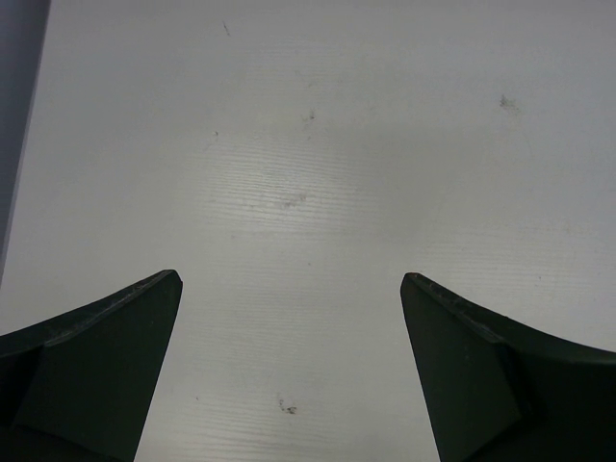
### Determine whether the spot at pixel [451, 330] or the spot at pixel [119, 228] is closer to the camera.
The spot at pixel [451, 330], I think.

### Work out how far the desk near [308, 144] is from the camera's viewpoint.
The desk near [308, 144] sits about 36.6cm away.

### How far off is the spot at pixel [161, 426] from whoever took this picture?
Roughly 33.1cm from the viewpoint.

### How far is the desk near [308, 144] away from the spot at pixel [152, 199]?
About 16.0cm, straight-line.

### What's the z-distance of the spot at pixel [239, 262] from the camera?
Somewhere near 35.1cm.

### distance camera the spot at pixel [456, 238]
Its depth is about 34.8cm.

